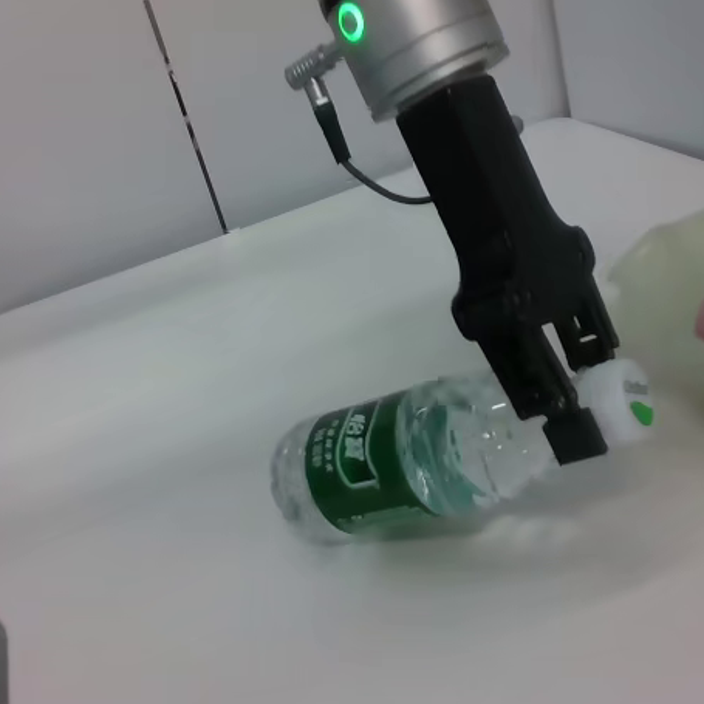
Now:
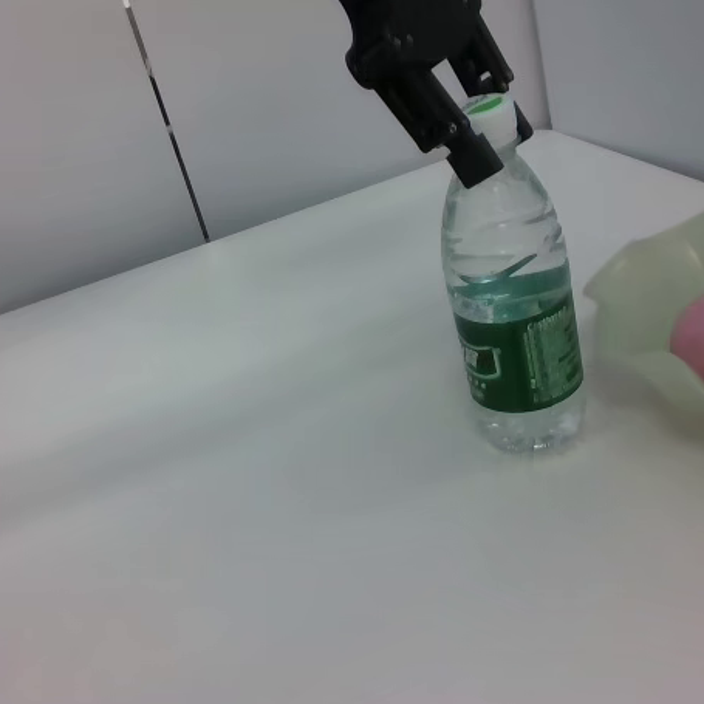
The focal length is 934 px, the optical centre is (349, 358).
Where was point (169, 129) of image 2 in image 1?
[186, 118]
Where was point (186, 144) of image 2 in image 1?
[203, 131]
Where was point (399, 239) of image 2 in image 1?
[418, 227]
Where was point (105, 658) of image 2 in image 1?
[131, 645]
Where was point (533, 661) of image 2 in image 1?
[560, 647]
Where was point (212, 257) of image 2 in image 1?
[230, 249]
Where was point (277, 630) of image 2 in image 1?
[302, 617]
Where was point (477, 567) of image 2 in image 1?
[502, 553]
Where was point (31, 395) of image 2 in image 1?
[52, 386]
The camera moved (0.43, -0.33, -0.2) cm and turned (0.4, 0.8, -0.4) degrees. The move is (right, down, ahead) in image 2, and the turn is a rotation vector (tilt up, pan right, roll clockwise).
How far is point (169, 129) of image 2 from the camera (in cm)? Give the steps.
Match in image 1: (186, 118)
Lens distortion: small
Corrected for the turn = (186, 118) rotated by (-0.4, -0.8, 0.4) degrees = (174, 123)
Parallax in y = 123 - 129 = -6 px, too small to triangulate
Estimated depth ~ 84.6 cm
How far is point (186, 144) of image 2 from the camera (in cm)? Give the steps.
Match in image 1: (203, 131)
Lens distortion: small
Corrected for the turn = (203, 131) rotated by (-0.4, -0.8, 0.4) degrees = (191, 136)
Parallax in y = 136 - 144 = -8 px, too small to triangulate
Estimated depth ~ 85.6 cm
